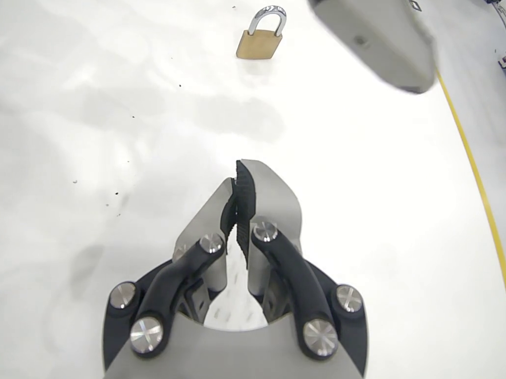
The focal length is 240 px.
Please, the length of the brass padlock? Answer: roughly 6.0 cm
